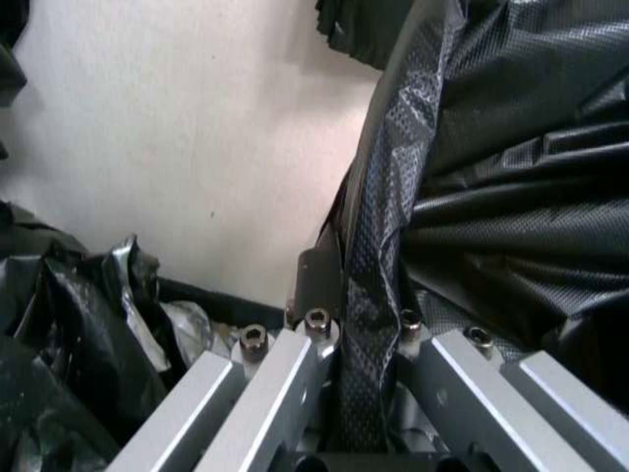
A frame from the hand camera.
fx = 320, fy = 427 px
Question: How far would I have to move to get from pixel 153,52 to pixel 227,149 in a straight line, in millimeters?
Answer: Around 104 mm.

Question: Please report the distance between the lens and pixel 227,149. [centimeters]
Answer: Around 38.2 cm.

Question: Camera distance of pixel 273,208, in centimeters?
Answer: Around 42.9 cm.

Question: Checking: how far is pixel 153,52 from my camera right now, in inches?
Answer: Around 12.7 in.

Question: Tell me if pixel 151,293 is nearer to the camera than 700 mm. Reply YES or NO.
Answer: YES.

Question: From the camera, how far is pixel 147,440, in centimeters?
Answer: Around 6.9 cm.

